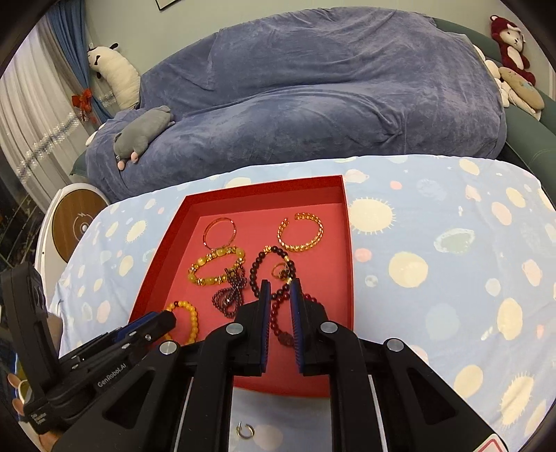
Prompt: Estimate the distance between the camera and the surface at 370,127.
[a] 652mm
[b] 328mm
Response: a

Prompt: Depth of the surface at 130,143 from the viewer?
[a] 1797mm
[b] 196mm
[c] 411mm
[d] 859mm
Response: d

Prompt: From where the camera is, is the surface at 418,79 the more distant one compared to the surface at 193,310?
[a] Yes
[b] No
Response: a

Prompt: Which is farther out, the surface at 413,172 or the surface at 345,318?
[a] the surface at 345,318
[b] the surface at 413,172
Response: b

